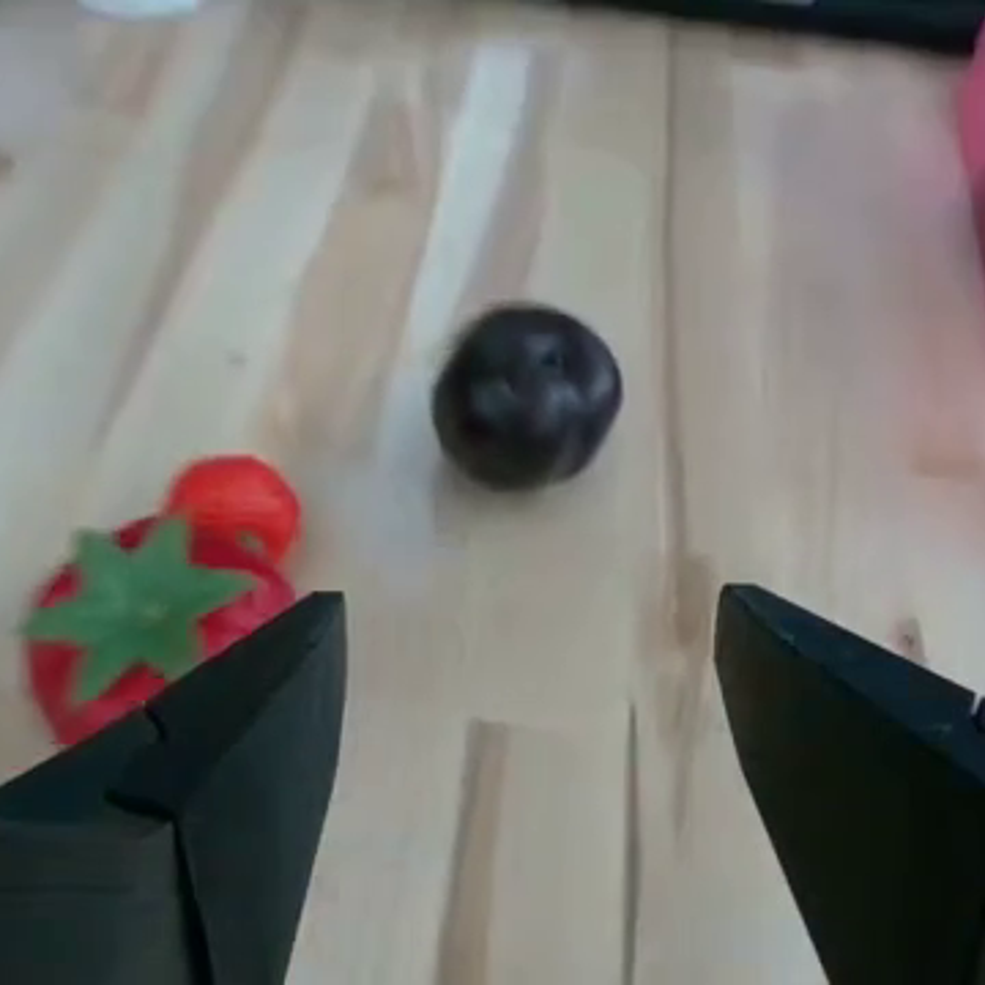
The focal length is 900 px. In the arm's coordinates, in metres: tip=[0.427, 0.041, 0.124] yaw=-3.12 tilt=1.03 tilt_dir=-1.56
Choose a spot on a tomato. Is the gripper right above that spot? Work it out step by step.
Tomato: at (231, 493)
Where the gripper would land: (499, 910)
Offset right in the picture: about -0.074 m
Offset up in the picture: about 0.098 m
Picture right, in the arm's axes = (cos(yaw), sin(yaw)) = (cos(-3.12), sin(-3.12)) = (-1.000, -0.022)
Picture up, in the arm's axes = (-sin(yaw), cos(yaw)) = (0.022, -1.000)
Move = offset right * picture right + offset up * picture up = -0.074 * (-1.000, -0.022) + 0.098 * (0.022, -1.000) = (0.076, -0.096) m
New position = tip + move = (0.427, 0.041) + (0.076, -0.096) = (0.503, -0.055) m
Length of the move = sqrt(0.076^2 + (-0.096)^2) = 0.122 m
Lined up (within 0.02 m)? 0.122 >= 0.02, so no
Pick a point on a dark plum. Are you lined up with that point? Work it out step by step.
Dark plum: at (529, 387)
Where the gripper would land: (499, 910)
Offset right in the picture: about 0.008 m
Offset up in the picture: about 0.128 m
Picture right, in the arm's axes = (cos(yaw), sin(yaw)) = (cos(-3.12), sin(-3.12)) = (-1.000, -0.022)
Picture up, in the arm's axes = (-sin(yaw), cos(yaw)) = (0.022, -1.000)
Move = offset right * picture right + offset up * picture up = 0.008 * (-1.000, -0.022) + 0.128 * (0.022, -1.000) = (-0.005, -0.128) m
New position = tip + move = (0.427, 0.041) + (-0.005, -0.128) = (0.422, -0.087) m
Length of the move = sqrt((-0.005)^2 + (-0.128)^2) = 0.128 m
Lined up (within 0.02 m)? 0.128 >= 0.02, so no
